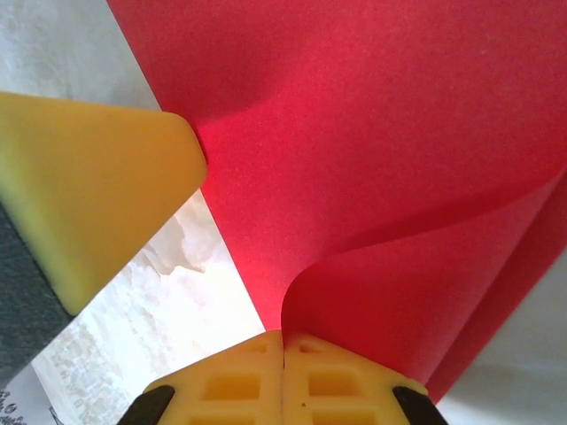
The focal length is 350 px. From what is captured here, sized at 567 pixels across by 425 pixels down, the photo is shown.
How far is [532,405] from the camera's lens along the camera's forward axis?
0.230ft

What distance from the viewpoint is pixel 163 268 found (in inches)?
5.81

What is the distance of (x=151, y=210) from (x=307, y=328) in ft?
0.164

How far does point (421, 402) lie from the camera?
5.8 cm

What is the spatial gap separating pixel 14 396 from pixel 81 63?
61.2 centimetres

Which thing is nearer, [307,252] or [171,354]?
[307,252]

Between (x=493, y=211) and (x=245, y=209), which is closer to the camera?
(x=493, y=211)

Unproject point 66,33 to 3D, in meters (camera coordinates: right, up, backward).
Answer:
(-0.083, 0.070, -0.131)

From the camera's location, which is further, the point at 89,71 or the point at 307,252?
the point at 89,71

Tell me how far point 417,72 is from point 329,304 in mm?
56

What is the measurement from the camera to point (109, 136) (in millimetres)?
61

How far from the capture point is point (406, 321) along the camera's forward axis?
0.077 metres

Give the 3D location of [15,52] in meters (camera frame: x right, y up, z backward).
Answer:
(-0.128, 0.078, -0.165)

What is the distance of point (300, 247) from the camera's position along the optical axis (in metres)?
0.094

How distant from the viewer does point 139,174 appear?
0.068 meters

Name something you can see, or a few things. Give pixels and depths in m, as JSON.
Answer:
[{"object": "curled red paper", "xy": [371, 159], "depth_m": 0.073}]

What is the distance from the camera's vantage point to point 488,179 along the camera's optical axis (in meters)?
0.061

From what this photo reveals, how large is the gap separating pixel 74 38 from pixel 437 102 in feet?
0.436
